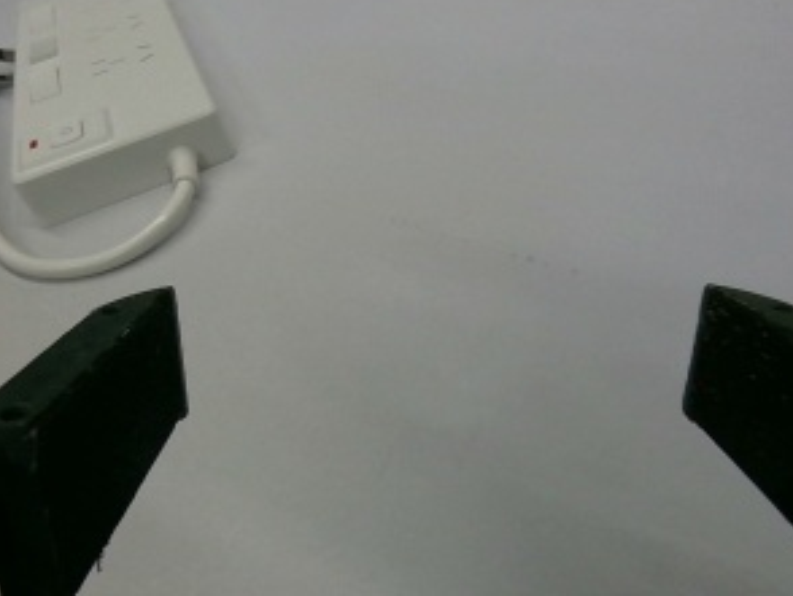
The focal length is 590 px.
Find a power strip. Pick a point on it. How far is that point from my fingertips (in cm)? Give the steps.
Where the fingertips would meet: at (428, 306), depth ≈ 11.2 cm
Power strip: at (114, 103), depth ≈ 25.8 cm
Forward = object depth − fingertip depth = 25.8 − 11.2 = 14.6 cm
Right of the fingertips ≈ -12.7 cm
Down from the fingertips ≈ -8.1 cm
Total distance = √(forward² + right² + down²) = √(14.6² + (-12.7)² + (-8.1)²) = 21.0 cm
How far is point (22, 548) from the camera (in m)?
0.06
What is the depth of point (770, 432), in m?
0.08
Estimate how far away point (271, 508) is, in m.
0.15
